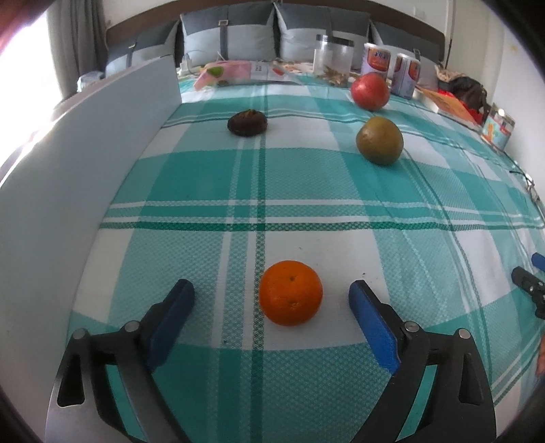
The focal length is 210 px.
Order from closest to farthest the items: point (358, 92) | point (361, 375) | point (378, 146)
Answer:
point (361, 375)
point (378, 146)
point (358, 92)

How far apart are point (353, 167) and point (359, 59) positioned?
48.95 inches

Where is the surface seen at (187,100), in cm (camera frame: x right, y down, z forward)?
(-15.1, -23.1, 31.6)

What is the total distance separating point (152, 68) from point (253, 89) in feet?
0.642

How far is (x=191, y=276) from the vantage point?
0.119m

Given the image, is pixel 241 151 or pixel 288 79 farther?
pixel 288 79

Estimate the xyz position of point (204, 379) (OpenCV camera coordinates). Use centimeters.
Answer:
(-3.4, 7.9, 8.3)

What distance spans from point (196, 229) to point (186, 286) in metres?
0.047

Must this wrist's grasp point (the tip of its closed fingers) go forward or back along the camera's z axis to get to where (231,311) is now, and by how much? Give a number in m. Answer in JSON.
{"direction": "back", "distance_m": 0.023}

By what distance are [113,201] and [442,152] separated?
0.418 m

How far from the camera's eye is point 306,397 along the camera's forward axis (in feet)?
0.255

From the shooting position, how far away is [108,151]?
0.146 m

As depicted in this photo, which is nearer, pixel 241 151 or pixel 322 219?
pixel 322 219

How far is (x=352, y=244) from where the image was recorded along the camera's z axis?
0.432ft

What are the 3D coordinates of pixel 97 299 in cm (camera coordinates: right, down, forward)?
(-12.2, 5.2, 10.4)

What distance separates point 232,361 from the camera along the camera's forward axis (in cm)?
9.0

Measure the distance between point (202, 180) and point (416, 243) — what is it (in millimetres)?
181

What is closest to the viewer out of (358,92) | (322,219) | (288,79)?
(322,219)

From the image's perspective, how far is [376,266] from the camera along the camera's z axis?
0.398 ft

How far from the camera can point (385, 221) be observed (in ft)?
0.468

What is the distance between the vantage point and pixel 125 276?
0.116 m

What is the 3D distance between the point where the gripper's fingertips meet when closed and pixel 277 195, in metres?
0.065

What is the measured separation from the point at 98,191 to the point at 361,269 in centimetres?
21.8

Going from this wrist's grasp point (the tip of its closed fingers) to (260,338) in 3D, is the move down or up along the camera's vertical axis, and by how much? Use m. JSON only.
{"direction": "down", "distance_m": 0.024}

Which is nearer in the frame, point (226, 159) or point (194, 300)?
point (194, 300)

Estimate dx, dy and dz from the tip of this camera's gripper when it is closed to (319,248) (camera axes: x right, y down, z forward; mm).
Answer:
(32, -20, 0)

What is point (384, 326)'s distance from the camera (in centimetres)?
7.0
